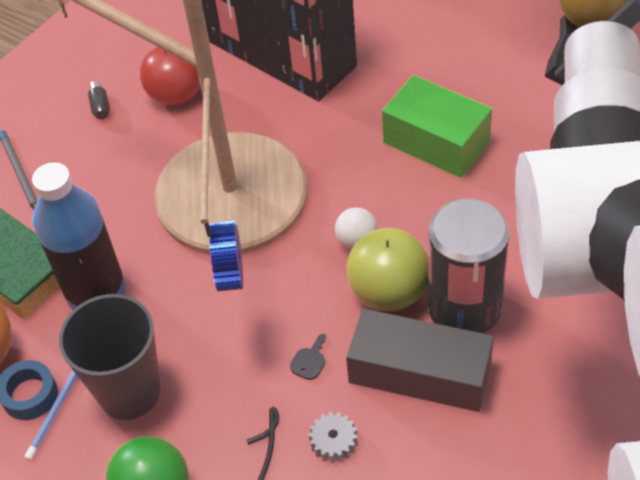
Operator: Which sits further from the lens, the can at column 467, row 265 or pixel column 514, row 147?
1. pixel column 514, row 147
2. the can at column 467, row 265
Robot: 1.
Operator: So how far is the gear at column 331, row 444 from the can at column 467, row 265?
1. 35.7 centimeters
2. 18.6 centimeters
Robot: 2.
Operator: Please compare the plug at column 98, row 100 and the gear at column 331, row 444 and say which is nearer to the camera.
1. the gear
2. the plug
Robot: 1.
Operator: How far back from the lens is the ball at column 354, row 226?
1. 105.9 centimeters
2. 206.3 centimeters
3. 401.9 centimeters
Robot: 1.
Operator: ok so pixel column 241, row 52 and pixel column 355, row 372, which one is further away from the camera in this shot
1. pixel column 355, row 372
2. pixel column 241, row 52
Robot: 2.
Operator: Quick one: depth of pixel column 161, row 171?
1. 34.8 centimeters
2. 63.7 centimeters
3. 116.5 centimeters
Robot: 3.
